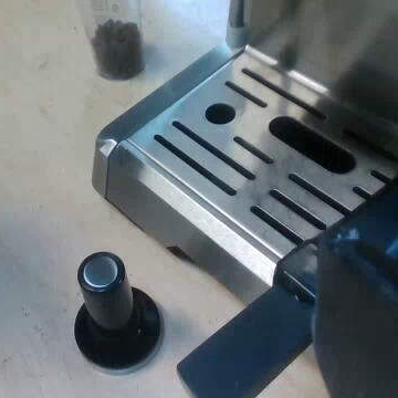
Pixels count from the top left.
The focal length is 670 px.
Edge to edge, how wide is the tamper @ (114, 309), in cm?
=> About 4.6 cm.
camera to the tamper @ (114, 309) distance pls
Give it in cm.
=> About 35.5 cm.
